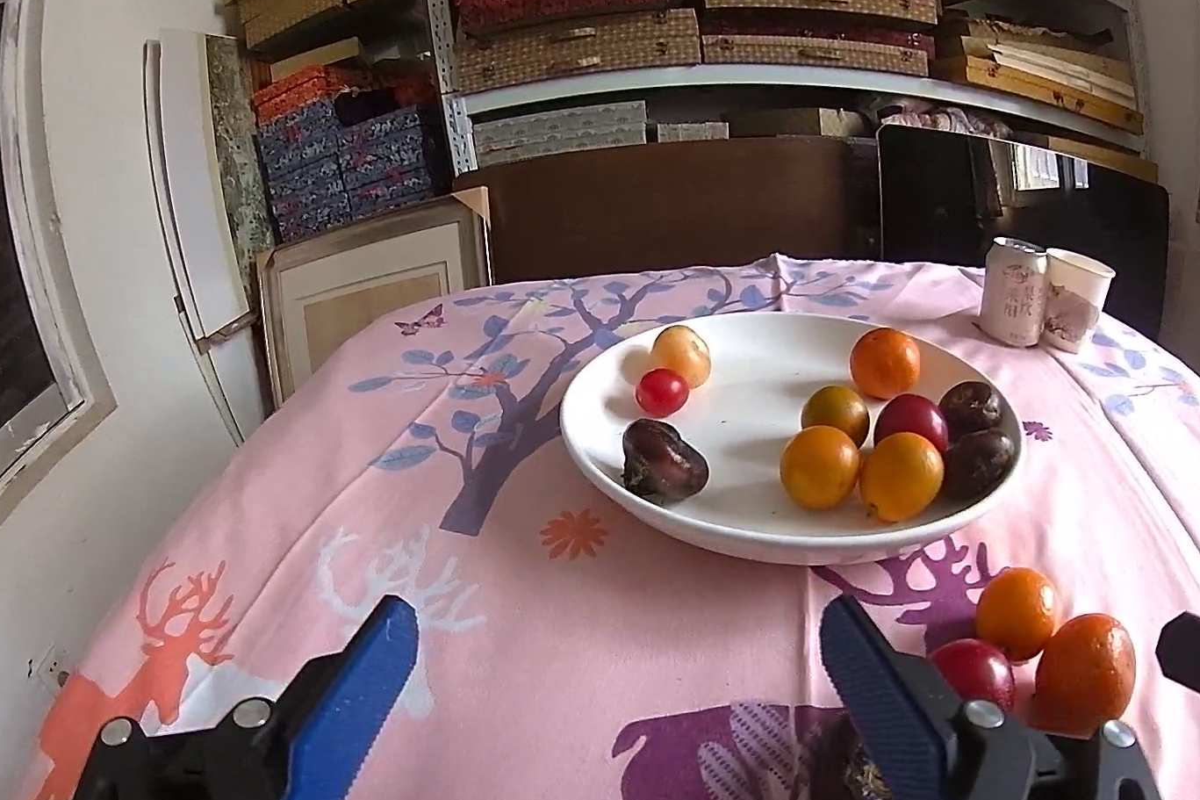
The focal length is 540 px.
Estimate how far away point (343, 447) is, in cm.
34.1
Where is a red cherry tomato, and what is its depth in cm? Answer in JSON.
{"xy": [661, 392], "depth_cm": 31.1}
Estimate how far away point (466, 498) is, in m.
0.286
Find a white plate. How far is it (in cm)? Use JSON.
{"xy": [773, 360], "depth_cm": 36.8}
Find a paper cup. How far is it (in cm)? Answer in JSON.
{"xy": [1066, 320], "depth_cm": 34.9}
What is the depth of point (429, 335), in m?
0.522
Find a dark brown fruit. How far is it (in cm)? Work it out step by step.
Location: (666, 471)
Edges: (625, 460), (706, 462)
Apparent span = √((706 - 625)² + (462 - 460)²) = 81 px
Real span ≈ 3.7 cm
Distance = focal length × real span / apparent span = 540 × 3.7 / 81 = 24.7 cm
